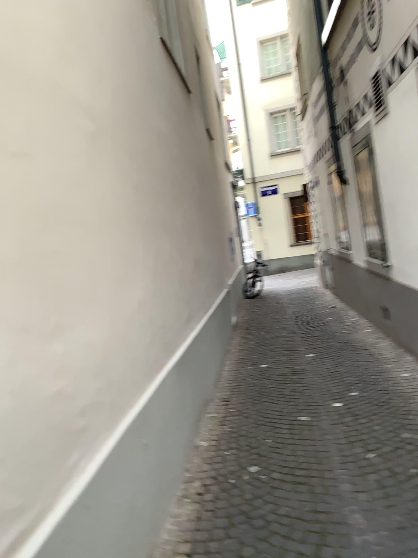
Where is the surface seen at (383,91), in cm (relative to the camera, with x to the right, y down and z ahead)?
(170, -182, 455)

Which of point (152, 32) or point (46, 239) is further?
point (152, 32)

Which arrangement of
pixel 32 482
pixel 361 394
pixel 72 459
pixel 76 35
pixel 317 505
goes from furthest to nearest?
1. pixel 361 394
2. pixel 317 505
3. pixel 76 35
4. pixel 72 459
5. pixel 32 482

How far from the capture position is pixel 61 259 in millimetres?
1787

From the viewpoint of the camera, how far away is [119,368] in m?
2.25

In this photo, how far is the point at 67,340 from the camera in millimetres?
1752

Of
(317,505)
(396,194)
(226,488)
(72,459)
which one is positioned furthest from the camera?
(396,194)

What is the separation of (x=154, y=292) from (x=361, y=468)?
1.71m

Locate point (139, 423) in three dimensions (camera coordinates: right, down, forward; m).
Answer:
(-0.36, 0.74, 2.35)

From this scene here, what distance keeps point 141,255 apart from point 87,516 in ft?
5.09

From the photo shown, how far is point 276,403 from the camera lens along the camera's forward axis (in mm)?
4164

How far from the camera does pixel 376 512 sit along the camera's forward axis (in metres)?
2.43

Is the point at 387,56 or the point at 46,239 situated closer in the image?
the point at 46,239

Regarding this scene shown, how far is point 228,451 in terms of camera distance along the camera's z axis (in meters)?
3.30

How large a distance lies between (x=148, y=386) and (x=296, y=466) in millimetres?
1149

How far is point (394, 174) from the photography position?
15.3 feet

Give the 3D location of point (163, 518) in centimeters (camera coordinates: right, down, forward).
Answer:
(-25, 128, 246)

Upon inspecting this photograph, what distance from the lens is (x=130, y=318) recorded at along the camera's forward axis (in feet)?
8.23

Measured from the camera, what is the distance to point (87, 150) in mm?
2148

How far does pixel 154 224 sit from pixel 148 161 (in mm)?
442

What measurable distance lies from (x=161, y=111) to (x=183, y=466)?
2.81 m

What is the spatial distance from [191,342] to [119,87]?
82.1 inches

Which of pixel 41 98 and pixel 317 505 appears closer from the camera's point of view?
pixel 41 98
